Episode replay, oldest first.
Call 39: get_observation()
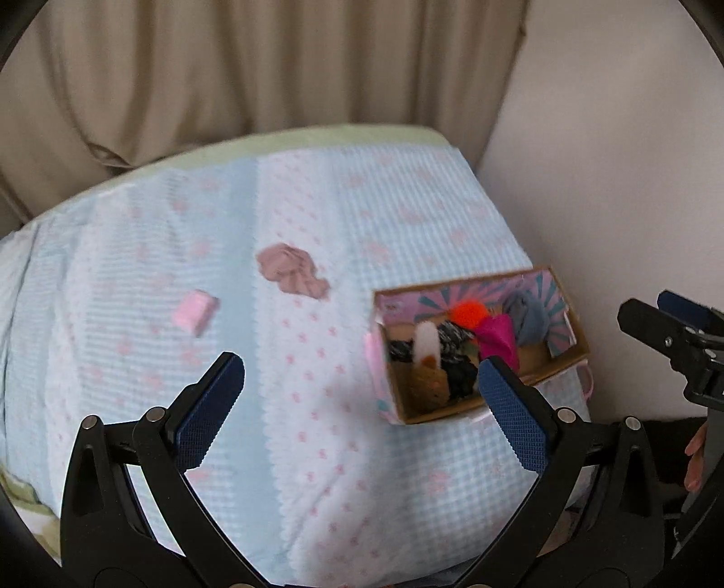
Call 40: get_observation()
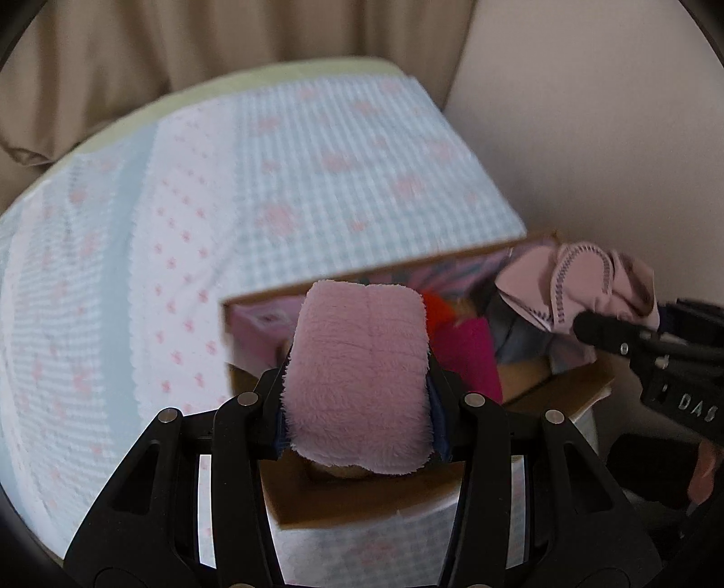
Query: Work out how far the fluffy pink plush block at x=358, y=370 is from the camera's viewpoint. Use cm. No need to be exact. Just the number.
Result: 9
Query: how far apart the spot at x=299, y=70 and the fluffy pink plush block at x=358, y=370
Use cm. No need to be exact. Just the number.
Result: 71
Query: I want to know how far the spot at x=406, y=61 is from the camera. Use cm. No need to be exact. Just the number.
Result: 52
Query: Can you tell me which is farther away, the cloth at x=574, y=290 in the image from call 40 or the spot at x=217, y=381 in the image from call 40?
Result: spot at x=217, y=381 in the image from call 40
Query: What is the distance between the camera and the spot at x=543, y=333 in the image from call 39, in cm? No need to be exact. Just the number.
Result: 38
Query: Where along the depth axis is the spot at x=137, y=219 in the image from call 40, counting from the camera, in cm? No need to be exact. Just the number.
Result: 35
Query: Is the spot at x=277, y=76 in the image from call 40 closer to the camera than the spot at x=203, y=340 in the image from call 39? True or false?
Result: False
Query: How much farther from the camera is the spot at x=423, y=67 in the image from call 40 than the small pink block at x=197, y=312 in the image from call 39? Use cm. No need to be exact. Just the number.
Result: 11
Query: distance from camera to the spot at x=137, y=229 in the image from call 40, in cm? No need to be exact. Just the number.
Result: 35
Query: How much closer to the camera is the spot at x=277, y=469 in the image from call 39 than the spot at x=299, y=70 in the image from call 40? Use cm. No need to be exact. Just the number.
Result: 21
